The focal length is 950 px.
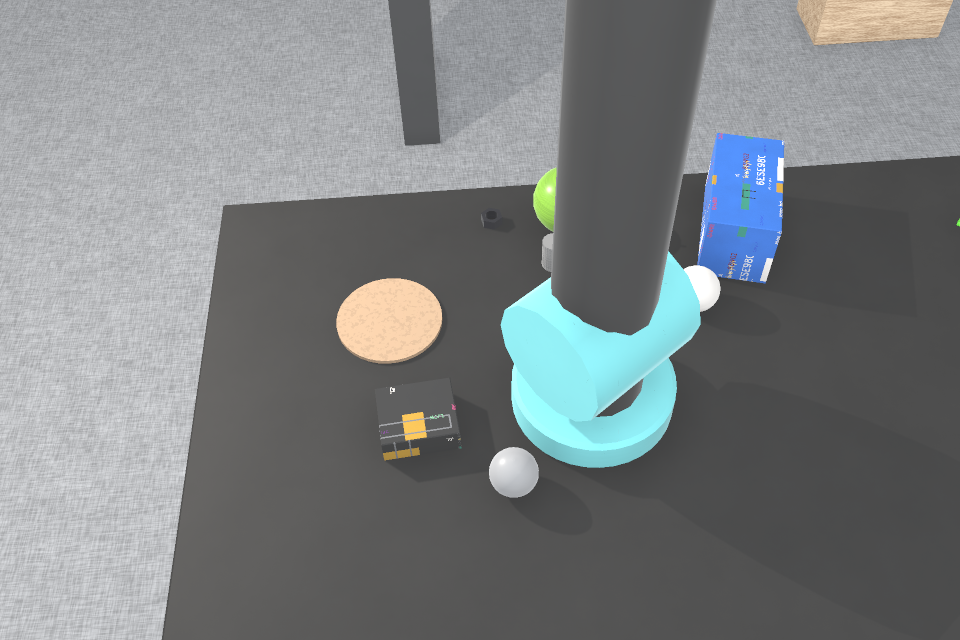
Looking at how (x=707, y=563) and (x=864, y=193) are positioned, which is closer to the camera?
(x=707, y=563)

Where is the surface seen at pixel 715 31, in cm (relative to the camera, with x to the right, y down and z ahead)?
(62.9, -77.0, 253.0)

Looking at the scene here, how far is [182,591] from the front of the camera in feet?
2.376

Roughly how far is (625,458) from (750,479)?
0.337 feet

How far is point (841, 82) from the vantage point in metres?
2.383

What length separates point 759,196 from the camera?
2.858 feet

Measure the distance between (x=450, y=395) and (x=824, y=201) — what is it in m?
0.451

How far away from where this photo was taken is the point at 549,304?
0.688 meters

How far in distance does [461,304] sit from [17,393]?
1.317 m

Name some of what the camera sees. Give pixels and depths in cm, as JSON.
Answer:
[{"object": "coaster", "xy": [389, 320], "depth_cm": 87.9}]

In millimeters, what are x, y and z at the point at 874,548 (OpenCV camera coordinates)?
(304, 176, 731)

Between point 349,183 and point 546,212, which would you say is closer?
point 546,212

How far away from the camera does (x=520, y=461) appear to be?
74.2cm

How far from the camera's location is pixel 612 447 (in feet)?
2.480

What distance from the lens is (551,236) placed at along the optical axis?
2.960ft

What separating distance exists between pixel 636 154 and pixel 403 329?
375 mm

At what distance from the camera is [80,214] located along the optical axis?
2161 mm

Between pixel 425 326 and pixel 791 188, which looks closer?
pixel 425 326
